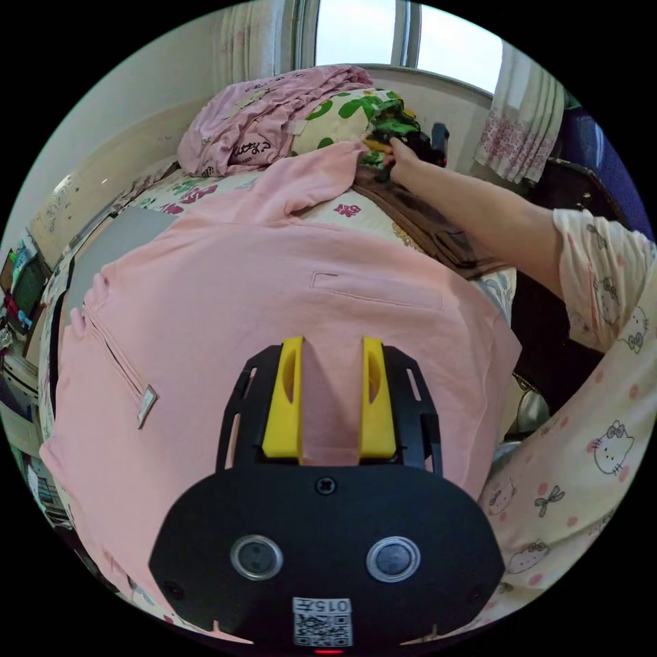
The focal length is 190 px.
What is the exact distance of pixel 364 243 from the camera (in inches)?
12.00

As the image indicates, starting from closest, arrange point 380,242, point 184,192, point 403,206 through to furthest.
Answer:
point 380,242, point 403,206, point 184,192

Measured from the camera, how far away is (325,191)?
446 millimetres

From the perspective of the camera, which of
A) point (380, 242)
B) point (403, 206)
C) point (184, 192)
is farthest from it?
point (184, 192)

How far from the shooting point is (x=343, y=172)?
1.584ft

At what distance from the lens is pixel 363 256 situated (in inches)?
11.84

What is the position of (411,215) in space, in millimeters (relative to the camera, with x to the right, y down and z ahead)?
(200, -297, 396)

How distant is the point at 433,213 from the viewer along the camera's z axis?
0.391 meters

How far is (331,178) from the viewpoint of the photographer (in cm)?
47.5

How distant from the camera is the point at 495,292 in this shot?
12.53 inches

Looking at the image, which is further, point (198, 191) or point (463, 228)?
point (198, 191)

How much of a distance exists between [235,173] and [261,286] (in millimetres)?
842

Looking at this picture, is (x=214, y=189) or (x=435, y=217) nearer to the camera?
(x=435, y=217)

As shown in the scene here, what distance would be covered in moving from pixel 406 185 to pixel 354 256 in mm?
390

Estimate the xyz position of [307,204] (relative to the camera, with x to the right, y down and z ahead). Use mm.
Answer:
(-56, -318, 405)

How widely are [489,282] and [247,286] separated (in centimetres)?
48.1

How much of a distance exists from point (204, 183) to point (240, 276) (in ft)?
2.686

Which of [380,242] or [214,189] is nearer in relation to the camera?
[380,242]

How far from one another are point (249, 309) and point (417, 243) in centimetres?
36.5

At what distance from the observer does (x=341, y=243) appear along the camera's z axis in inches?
12.16

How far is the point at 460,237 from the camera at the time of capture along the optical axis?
35.2 centimetres

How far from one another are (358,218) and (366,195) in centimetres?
15.4

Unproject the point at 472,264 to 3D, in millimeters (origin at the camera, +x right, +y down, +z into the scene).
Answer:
(303, -152, 329)
